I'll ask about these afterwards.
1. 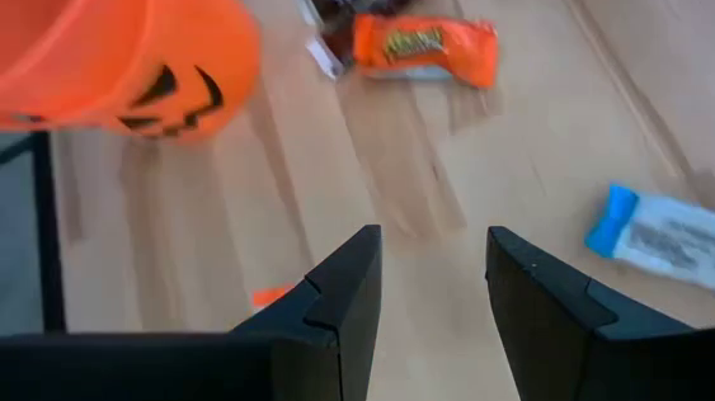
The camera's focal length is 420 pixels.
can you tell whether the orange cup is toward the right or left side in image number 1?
left
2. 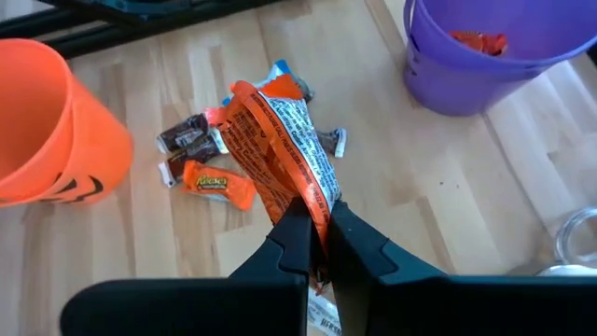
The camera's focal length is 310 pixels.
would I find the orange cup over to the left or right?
left
